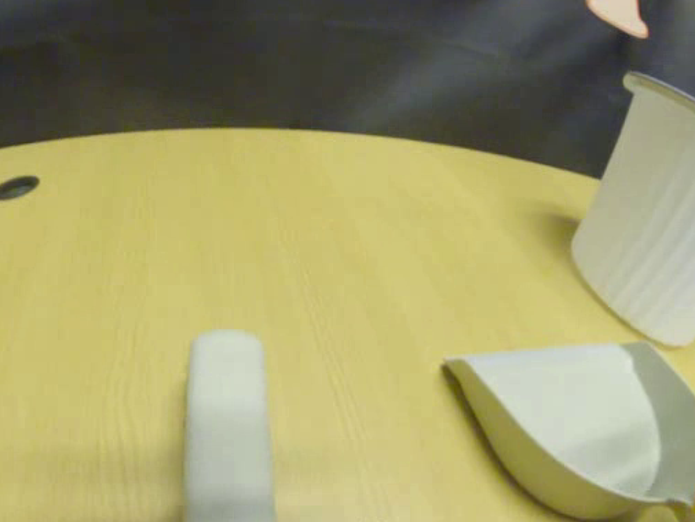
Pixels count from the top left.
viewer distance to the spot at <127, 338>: 27.5 cm.
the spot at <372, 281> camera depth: 37.4 cm.
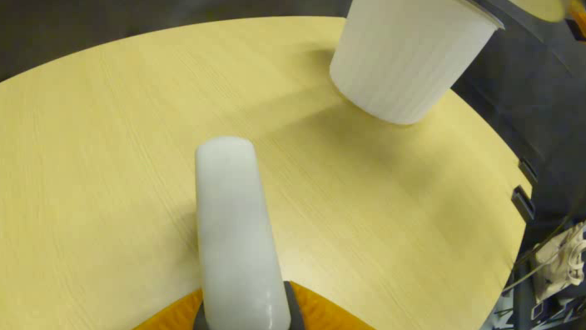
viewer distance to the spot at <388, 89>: 36.0 cm.
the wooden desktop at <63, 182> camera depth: 20.6 cm.
